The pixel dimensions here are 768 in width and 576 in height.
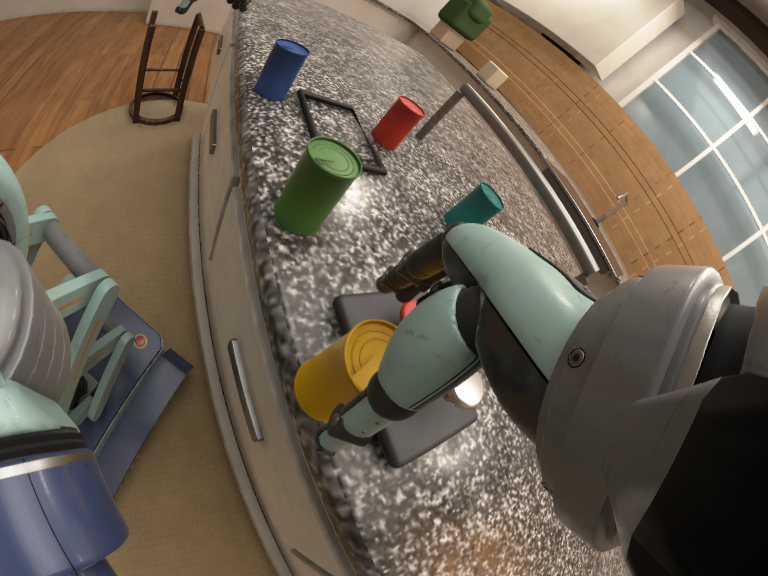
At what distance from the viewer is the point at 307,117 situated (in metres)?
0.410

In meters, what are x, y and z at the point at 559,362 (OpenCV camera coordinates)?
(0.035, 0.015, 0.054)

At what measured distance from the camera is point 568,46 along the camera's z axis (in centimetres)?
207.0

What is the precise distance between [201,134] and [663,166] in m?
3.377

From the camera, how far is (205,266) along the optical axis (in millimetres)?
1040

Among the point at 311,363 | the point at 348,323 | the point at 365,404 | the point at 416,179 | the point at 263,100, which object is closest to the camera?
the point at 365,404

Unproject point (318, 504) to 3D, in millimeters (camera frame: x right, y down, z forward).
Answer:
(-70, 232, 269)

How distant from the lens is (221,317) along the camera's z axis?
48.6 centimetres

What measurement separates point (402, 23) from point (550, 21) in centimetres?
167.4

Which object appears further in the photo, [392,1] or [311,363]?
[392,1]

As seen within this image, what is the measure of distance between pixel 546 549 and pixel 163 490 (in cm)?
105.1

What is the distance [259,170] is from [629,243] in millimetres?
2824

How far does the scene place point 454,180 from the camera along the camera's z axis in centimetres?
63.3

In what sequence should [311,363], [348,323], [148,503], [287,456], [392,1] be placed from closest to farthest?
[311,363] → [348,323] → [287,456] → [148,503] → [392,1]

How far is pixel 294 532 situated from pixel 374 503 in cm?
23.8

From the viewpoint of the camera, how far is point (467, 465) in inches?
11.62

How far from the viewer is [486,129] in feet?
3.931

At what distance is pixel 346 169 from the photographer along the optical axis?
267 mm

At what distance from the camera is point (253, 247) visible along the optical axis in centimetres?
29.7

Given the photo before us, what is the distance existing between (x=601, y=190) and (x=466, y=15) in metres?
2.131

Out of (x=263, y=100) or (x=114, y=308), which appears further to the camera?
(x=114, y=308)

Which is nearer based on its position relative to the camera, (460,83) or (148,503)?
(148,503)

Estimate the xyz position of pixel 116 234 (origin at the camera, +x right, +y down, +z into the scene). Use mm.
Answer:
(-1099, -220, 917)
